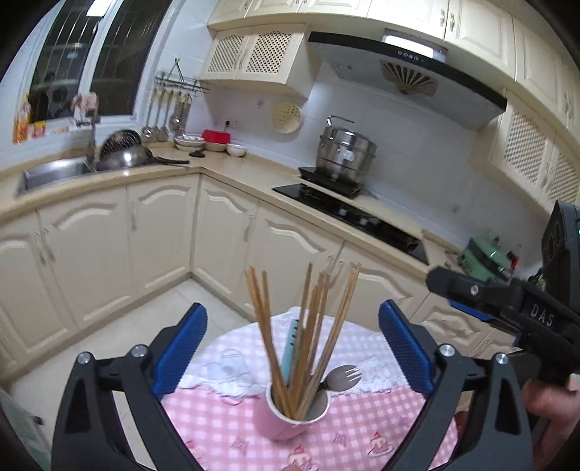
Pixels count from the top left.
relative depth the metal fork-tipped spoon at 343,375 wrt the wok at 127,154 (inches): -21.1
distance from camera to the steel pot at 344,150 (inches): 36.1
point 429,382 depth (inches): 2.5
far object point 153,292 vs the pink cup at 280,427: point 153,292
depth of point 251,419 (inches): 10.1
